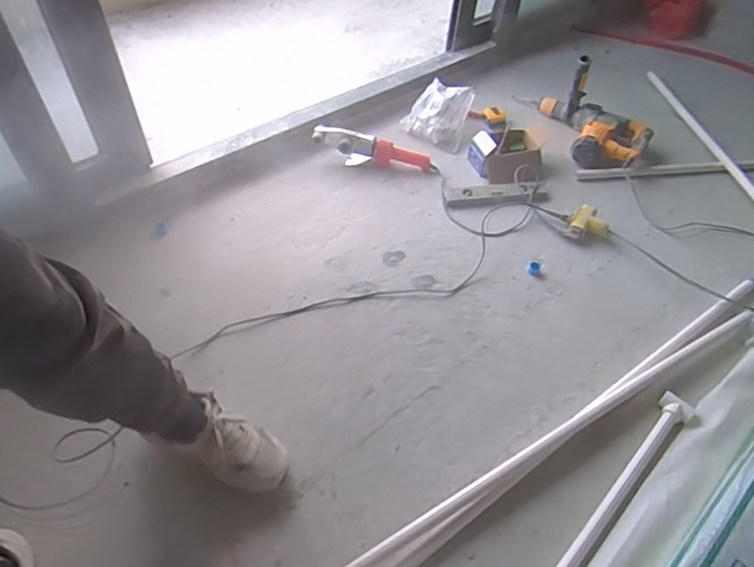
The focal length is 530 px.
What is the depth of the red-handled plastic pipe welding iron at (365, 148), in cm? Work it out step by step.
Opposite edges: (313, 130), (430, 169)
Real size across the line of sight ~ 35.8 cm
Apparent size = sqrt((430 - 313)**2 + (169 - 130)**2) = 123 px
Depth = focal length * real size / apparent size = 530 * 35.8 / 123 = 154.3 cm
